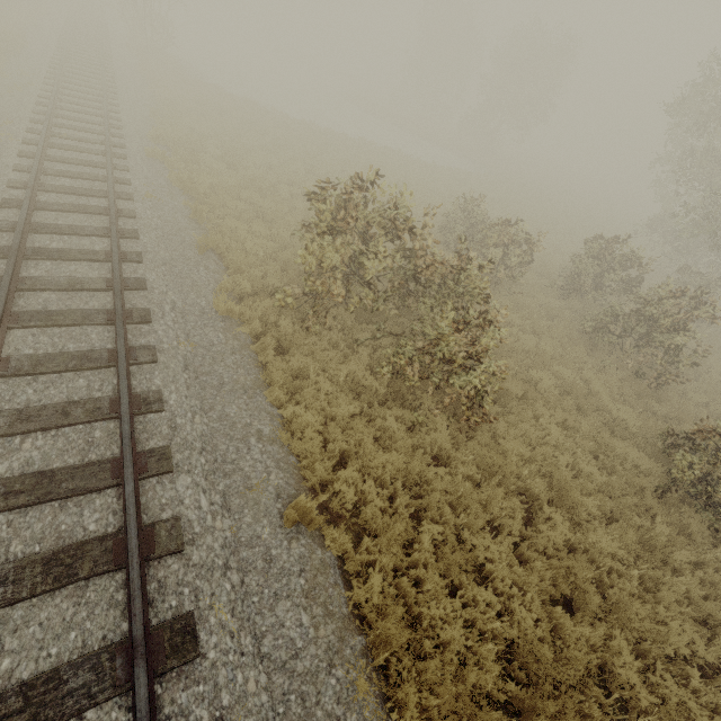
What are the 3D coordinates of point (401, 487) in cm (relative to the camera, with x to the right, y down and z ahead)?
(73, 225, 641)

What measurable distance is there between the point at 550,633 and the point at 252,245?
1042 centimetres

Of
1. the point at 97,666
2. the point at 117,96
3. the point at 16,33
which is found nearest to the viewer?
the point at 97,666

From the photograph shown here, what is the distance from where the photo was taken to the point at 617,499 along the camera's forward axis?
7.51 meters

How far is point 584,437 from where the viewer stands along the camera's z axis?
900 cm

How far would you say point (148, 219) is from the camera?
918 cm

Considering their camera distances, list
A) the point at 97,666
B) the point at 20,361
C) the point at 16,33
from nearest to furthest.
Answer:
1. the point at 97,666
2. the point at 20,361
3. the point at 16,33

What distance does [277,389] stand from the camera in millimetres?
6520

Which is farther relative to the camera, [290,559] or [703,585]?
[703,585]

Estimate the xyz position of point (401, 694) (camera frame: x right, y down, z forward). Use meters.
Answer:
(0.44, 3.61, 3.89)

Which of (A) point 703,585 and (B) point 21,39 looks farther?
(B) point 21,39

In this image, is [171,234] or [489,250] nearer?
[171,234]

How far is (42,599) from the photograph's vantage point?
349 centimetres

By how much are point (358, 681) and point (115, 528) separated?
10.3 feet

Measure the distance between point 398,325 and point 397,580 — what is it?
5851 mm

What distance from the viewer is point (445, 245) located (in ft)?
46.4

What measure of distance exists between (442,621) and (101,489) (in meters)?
4.52

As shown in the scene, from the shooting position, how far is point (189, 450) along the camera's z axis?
5047 mm
